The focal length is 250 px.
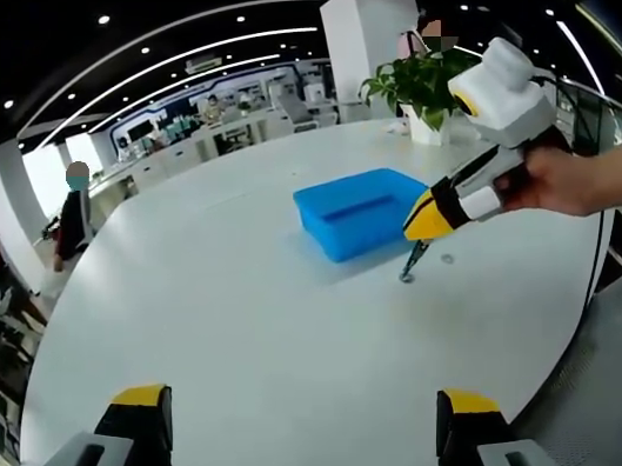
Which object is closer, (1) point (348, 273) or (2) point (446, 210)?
(2) point (446, 210)

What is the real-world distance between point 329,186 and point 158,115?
5.808m

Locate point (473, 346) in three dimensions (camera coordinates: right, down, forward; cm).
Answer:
(14.7, 9.5, 16.9)

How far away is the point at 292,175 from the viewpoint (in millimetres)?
579

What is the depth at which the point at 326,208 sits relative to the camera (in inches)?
14.73

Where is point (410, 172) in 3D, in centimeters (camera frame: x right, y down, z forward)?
(21.7, -13.8, 50.3)

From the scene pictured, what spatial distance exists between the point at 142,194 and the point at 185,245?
26.49 inches

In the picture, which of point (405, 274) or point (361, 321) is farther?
point (405, 274)

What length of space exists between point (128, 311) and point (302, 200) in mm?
307

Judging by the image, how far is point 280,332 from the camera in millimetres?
224

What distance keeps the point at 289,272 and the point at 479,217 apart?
215 millimetres

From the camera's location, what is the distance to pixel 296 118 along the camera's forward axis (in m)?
2.305

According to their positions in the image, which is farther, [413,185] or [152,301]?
[413,185]

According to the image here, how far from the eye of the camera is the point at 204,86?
433.5 cm

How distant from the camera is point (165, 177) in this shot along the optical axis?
224.6 centimetres

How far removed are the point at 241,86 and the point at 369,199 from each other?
214.65 inches

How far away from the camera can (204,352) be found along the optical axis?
21.3 cm

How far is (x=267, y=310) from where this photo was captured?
9.86 inches

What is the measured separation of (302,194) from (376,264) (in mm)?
146

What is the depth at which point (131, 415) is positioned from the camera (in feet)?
0.177

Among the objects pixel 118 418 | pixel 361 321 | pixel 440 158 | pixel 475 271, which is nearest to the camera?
pixel 118 418

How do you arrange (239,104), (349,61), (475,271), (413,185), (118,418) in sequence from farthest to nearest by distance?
(239,104)
(349,61)
(413,185)
(475,271)
(118,418)

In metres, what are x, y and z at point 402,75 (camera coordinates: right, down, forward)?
(0.263, -0.469, 0.583)
